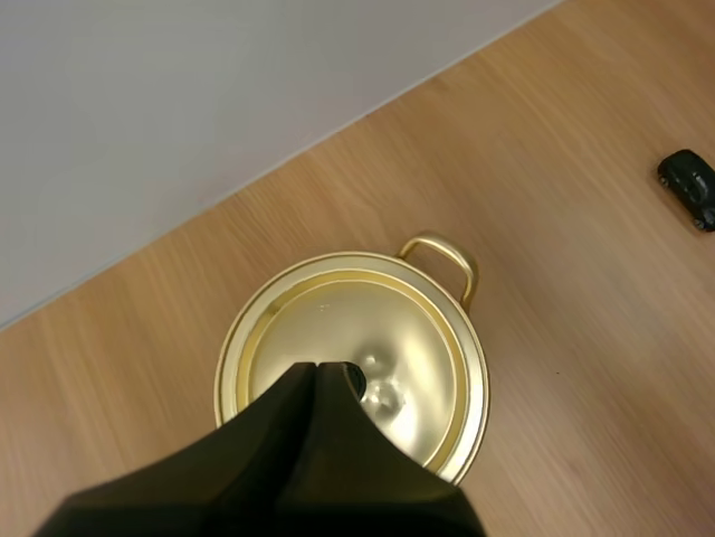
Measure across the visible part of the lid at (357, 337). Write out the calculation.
Physical size ≈ 16.0 cm
Edge pixels: (242, 308), (486, 370)
Apparent size = sqrt((486 - 242)^2 + (370 - 308)^2) = 252 px
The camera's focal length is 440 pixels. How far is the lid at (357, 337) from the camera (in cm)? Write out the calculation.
Depth = focal length * physical size / apparent size = 440 * 16.0 / 252 = 27.9 cm
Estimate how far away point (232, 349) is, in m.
0.28
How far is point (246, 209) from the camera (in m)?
0.38
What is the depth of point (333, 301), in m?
0.29
